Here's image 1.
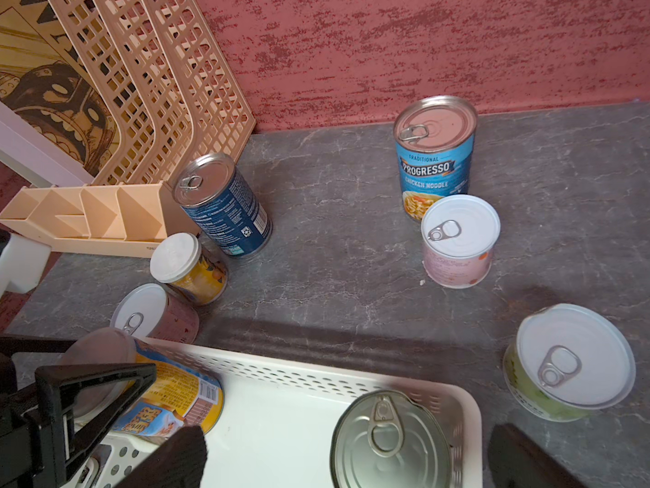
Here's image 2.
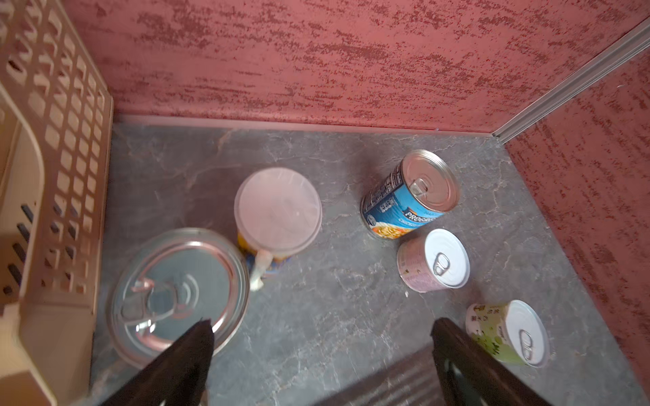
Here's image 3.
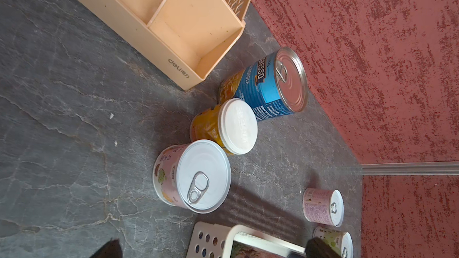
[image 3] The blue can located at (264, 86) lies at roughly 25.0 cm from the camera.
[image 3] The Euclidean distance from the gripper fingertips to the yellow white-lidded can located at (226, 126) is 14.5 cm.
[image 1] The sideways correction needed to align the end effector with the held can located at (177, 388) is 15.3 cm to the left.
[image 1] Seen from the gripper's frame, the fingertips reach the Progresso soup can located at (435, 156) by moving 9.2 cm to the right, 4.3 cm up and 26.3 cm forward.
